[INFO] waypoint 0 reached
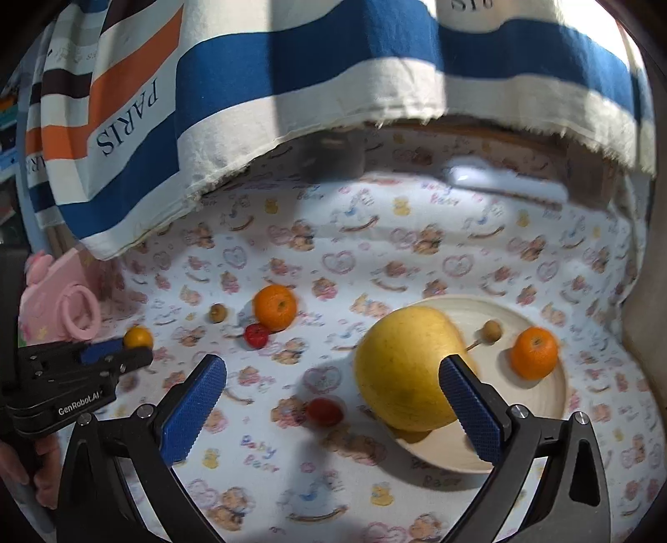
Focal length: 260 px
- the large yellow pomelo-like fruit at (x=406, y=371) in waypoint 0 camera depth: 12.9 cm
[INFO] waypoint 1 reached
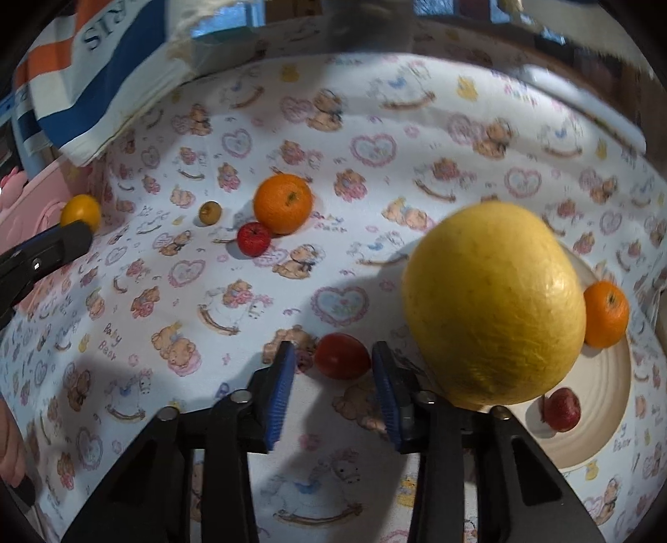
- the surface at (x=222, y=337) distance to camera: 14.7 cm
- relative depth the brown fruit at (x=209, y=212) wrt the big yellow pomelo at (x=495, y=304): 15.6 cm
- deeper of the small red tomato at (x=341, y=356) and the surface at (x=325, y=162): The surface at (x=325, y=162)
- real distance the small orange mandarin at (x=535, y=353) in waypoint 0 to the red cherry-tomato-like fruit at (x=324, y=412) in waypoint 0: 18.4 cm
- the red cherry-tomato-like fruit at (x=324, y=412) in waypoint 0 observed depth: 17.4 cm
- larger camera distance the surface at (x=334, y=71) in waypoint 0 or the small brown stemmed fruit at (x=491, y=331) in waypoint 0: The small brown stemmed fruit at (x=491, y=331) in waypoint 0
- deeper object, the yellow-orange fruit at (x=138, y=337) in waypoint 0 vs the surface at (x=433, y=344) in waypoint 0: The yellow-orange fruit at (x=138, y=337) in waypoint 0
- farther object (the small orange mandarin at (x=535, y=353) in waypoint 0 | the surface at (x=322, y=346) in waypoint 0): The surface at (x=322, y=346) in waypoint 0
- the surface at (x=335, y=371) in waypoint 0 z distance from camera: 22.9 cm
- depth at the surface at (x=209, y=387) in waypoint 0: 8.9 cm
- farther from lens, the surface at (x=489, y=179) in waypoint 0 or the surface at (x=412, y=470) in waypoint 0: The surface at (x=489, y=179) in waypoint 0
